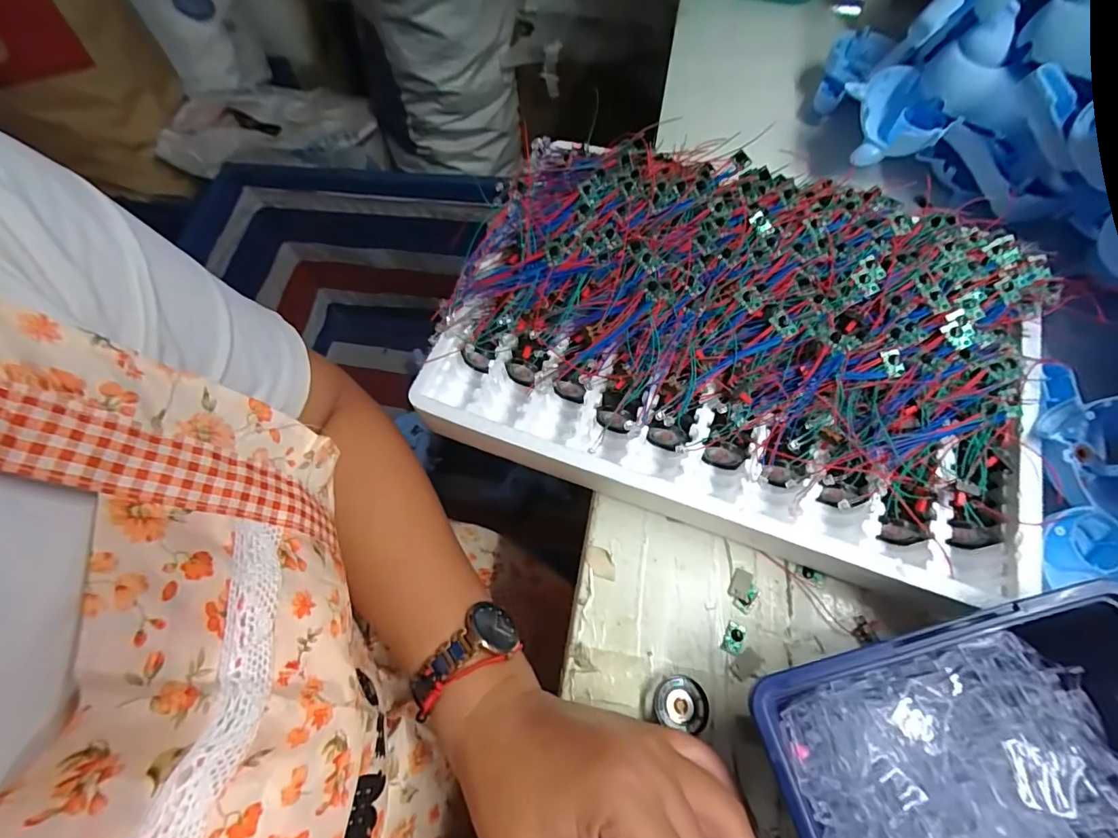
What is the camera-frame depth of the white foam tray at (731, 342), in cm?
30.5
